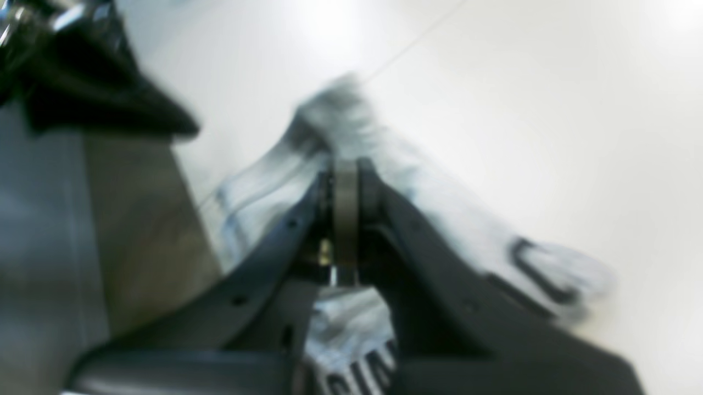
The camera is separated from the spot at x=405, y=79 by 0.277 m.
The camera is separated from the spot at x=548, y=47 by 0.239 m.
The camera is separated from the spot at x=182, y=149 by 0.353 m.
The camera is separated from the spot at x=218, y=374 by 0.036 m.
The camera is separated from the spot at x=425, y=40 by 0.282 m.
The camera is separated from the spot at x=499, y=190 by 0.219 m.
